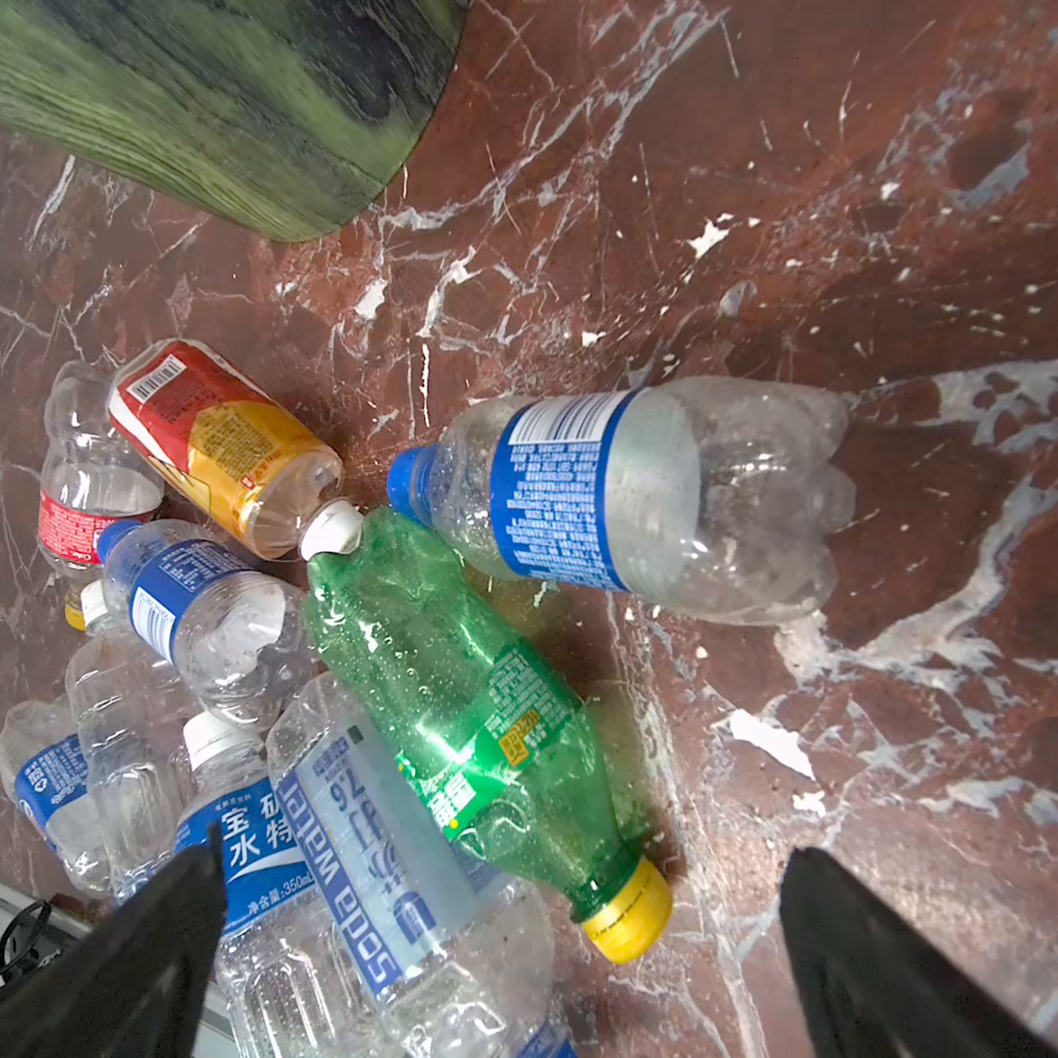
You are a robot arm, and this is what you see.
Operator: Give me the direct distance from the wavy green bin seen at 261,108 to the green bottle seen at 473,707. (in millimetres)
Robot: That's roughly 226 mm.
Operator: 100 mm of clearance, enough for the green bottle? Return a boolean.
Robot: true
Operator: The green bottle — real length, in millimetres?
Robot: around 196 mm
